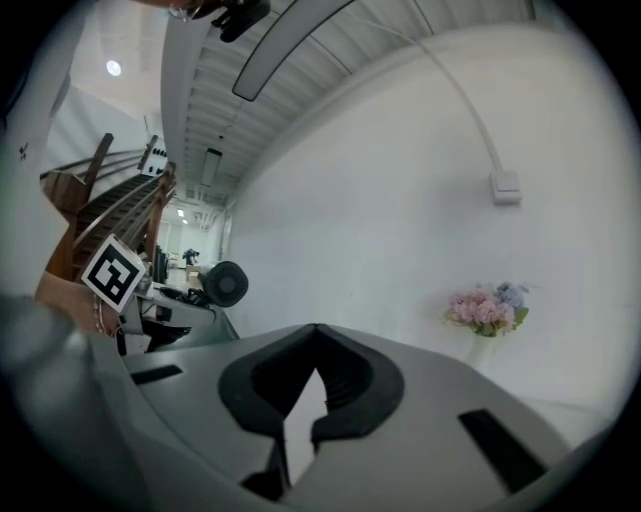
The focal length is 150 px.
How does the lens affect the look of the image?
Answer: Wide fisheye distortion with dark corners.
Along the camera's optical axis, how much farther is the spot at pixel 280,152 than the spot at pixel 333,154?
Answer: around 622 mm
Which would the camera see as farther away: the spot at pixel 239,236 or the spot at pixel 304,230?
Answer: the spot at pixel 239,236
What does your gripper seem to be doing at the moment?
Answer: Holding a thin white object.
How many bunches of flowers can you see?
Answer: There is one bunch of flowers.
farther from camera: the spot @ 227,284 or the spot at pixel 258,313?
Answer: the spot at pixel 258,313
